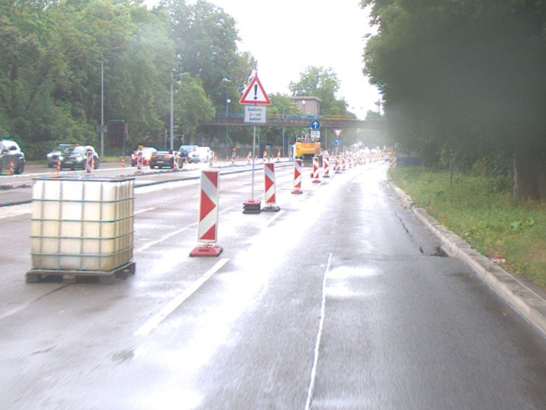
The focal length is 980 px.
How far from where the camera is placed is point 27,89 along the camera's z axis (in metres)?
74.9

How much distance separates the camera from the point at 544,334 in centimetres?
851

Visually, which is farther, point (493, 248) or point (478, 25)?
point (478, 25)

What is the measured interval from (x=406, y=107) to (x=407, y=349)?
43616 mm

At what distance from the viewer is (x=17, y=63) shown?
63710 millimetres

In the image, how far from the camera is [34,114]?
7481 cm

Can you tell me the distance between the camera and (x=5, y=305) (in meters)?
10.2

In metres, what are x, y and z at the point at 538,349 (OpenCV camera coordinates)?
(2.17, 1.13, 7.95)

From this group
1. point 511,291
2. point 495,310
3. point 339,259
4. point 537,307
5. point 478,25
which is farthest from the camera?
point 478,25

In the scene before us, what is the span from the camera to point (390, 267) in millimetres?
13378

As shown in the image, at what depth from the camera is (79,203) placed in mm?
11803

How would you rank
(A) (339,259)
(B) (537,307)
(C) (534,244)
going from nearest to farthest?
(B) (537,307) < (C) (534,244) < (A) (339,259)

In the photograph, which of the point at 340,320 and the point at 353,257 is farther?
the point at 353,257

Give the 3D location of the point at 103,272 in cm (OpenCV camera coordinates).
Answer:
(-197, 74, 1182)

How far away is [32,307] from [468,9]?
13443mm

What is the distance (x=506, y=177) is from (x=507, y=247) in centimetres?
1592

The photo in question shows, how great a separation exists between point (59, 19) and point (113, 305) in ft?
229

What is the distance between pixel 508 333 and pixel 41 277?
19.0 ft

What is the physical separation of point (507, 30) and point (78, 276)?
13899mm

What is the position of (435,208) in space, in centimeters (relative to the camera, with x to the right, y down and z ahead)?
(414, 10, 2491)

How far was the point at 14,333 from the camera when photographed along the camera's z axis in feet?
28.7

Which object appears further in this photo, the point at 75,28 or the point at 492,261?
the point at 75,28

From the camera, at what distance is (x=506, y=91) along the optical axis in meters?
23.2
